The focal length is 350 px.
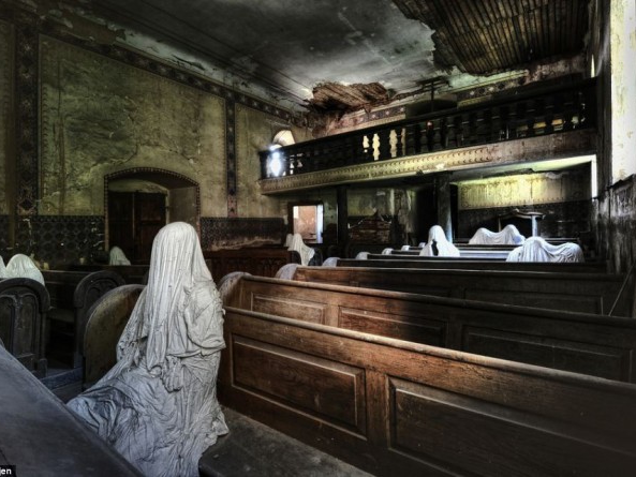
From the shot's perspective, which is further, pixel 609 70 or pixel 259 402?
pixel 609 70

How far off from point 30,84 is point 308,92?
777 cm

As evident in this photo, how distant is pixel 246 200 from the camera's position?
11.3 m

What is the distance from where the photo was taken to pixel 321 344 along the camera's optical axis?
7.18 ft

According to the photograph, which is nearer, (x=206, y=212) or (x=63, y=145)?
(x=63, y=145)

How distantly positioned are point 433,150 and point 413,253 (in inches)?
98.7

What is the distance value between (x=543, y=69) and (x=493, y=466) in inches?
458

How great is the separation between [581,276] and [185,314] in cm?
343

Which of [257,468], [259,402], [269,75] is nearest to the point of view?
[257,468]

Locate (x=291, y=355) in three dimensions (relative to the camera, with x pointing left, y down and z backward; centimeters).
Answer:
(18, 79, -238)

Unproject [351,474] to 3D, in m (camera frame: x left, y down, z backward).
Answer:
(-0.19, 1.33, -2.00)

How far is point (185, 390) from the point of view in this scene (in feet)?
7.50

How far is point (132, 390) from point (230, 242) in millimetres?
8689

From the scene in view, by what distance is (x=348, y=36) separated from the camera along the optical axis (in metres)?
9.00

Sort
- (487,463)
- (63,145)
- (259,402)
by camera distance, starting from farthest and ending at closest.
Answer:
(63,145) → (259,402) → (487,463)

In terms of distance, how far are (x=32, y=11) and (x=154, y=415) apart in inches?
342

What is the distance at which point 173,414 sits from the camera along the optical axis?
7.27 ft

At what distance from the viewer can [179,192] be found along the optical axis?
33.6 feet

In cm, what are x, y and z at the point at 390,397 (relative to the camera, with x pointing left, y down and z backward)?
(-39, 85, -190)

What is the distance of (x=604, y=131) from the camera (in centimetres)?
511

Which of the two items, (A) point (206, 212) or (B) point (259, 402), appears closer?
(B) point (259, 402)

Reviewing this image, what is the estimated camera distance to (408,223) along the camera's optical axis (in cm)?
1313

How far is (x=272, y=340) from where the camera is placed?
249 cm
